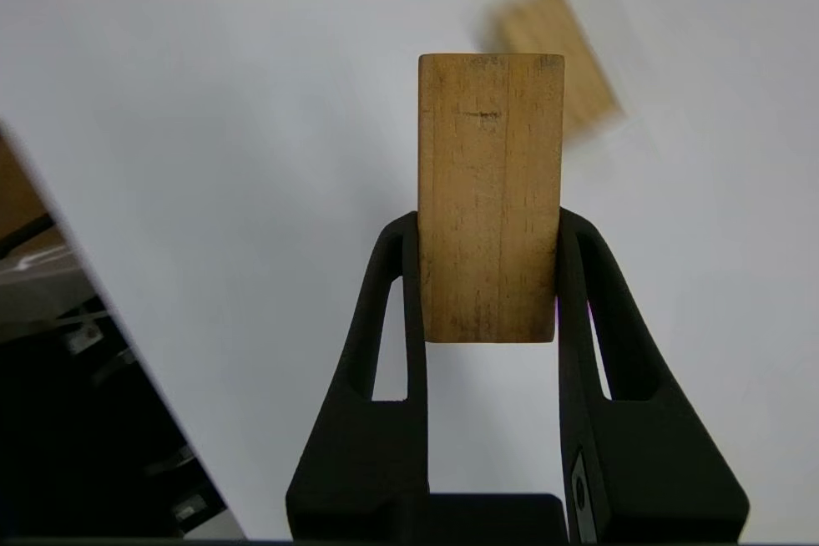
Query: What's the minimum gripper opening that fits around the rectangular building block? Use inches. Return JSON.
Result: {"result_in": 1.2}
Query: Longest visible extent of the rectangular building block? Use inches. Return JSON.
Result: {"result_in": 2.5}
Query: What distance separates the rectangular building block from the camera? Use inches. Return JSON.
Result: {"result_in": 4.7}
